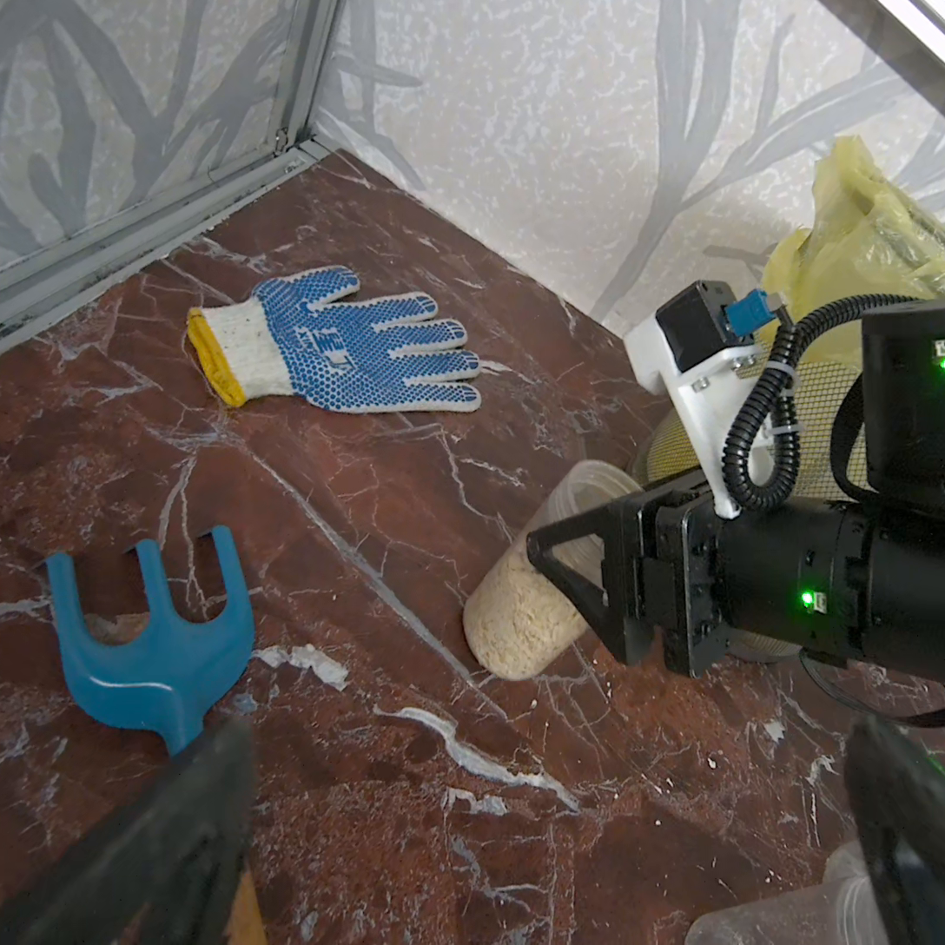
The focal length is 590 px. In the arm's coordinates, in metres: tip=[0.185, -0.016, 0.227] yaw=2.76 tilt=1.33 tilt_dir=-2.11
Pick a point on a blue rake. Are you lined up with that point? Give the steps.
Blue rake: pixel (150, 643)
Going straight down, the gripper lands at: (254, 943)
Error right in the image: about -0.078 m
Error up in the image: about 0.087 m
Image right, in the arm's axes = (cos(yaw), sin(yaw)) = (cos(2.76), sin(2.76)) = (-0.928, 0.372)
Image up, in the arm's axes = (-sin(yaw), cos(yaw)) = (-0.372, -0.928)
Move = error right * image right + error up * image up = -0.078 * (-0.928, 0.372) + 0.087 * (-0.372, -0.928) = (0.040, -0.110) m
Target = tip + move = (0.185, -0.016) + (0.040, -0.110) = (0.225, -0.126) m
Length of the move = sqrt(0.040^2 + (-0.110)^2) = 0.117 m
Lined up (within 0.02 m)? 0.117 >= 0.02, so no
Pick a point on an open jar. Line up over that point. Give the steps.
Open jar: pixel (527, 599)
Going straight down, the gripper lands at: (254, 943)
Error right in the image: about 0.083 m
Error up in the image: about 0.135 m
Image right, in the arm's axes = (cos(yaw), sin(yaw)) = (cos(2.76), sin(2.76)) = (-0.928, 0.372)
Image up, in the arm's axes = (-sin(yaw), cos(yaw)) = (-0.372, -0.928)
Move = error right * image right + error up * image up = 0.083 * (-0.928, 0.372) + 0.135 * (-0.372, -0.928) = (-0.127, -0.094) m
Target = tip + move = (0.185, -0.016) + (-0.127, -0.094) = (0.058, -0.110) m
Length of the move = sqrt((-0.127)^2 + (-0.094)^2) = 0.158 m
Lined up to begin with (within 0.02 m)? 0.158 >= 0.02, so no
